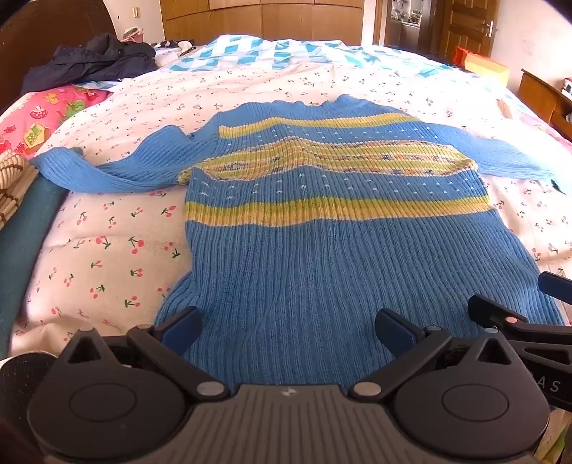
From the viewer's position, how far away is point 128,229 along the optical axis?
0.21 metres

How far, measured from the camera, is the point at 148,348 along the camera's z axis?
0.07 m

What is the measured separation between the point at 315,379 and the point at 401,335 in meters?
0.06

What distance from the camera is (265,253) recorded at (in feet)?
0.61

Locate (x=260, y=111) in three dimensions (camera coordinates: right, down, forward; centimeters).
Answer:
(-3.8, -18.3, 32.4)

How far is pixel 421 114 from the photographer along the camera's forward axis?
0.37 meters

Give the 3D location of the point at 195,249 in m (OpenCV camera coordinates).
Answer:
(-0.066, 0.001, 0.180)

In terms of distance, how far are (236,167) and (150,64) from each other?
29.31 inches

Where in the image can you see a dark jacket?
[93,61]

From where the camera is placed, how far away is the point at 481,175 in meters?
0.28

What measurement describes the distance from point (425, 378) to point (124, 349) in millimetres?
96

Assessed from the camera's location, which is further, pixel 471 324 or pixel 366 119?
pixel 366 119

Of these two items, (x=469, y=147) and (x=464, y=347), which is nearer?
(x=464, y=347)

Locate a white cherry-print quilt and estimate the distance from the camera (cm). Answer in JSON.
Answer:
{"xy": [118, 250], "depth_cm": 18.8}

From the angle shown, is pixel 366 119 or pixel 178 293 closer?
pixel 178 293

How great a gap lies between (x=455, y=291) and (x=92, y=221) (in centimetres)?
32.7

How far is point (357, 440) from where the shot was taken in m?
0.04

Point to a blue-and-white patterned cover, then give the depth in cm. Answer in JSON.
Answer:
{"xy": [257, 54], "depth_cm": 68.4}

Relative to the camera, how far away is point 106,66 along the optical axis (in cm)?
51.4

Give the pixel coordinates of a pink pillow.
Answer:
(47,114)

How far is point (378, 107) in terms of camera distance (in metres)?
0.33

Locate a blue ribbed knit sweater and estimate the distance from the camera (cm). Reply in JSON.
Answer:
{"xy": [315, 257], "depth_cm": 18.3}
